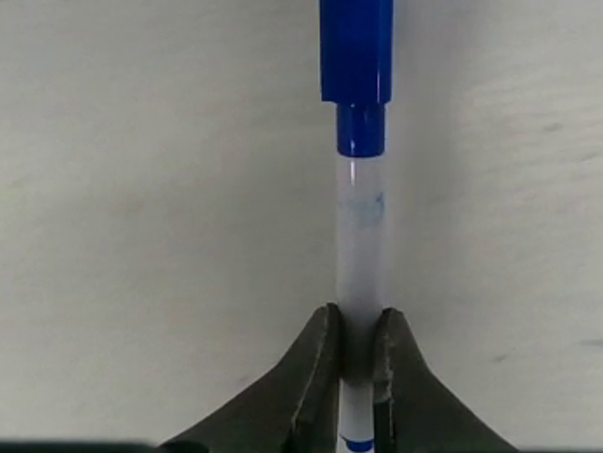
### Let me know the depth of the surface at [399, 0]. I need it in mm.
129 mm

### Report the depth value at the surface at [77, 306]. I need it in mm.
165 mm

### How far off is the surface at [429, 6] from whoever took this picture? I need it in mm.
129 mm

### Say how much deeper the surface at [277, 347] sits than the surface at [499, 93]. I need it in mm.
31 mm

